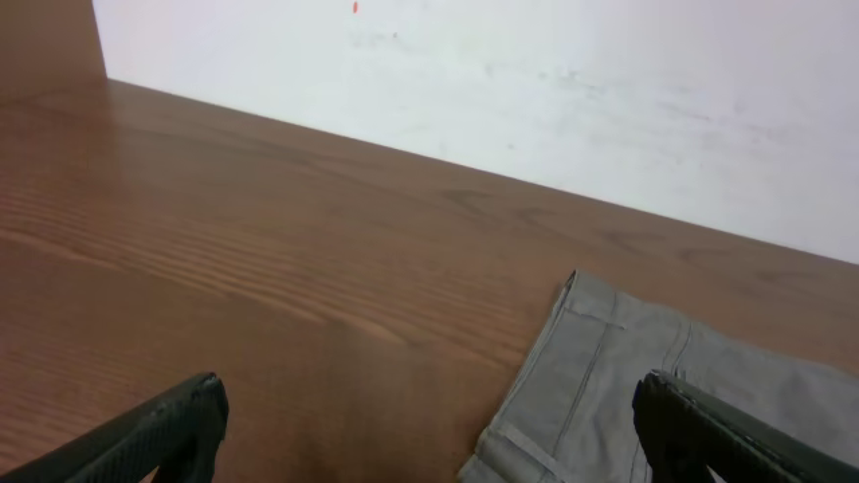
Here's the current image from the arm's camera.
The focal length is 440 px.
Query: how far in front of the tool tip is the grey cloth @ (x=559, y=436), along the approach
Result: About 124 millimetres.
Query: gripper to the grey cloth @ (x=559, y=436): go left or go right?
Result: Hmm, right.
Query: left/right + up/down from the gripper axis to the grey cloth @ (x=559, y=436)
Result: It's 82 millimetres to the right and 162 millimetres down in the gripper's frame.
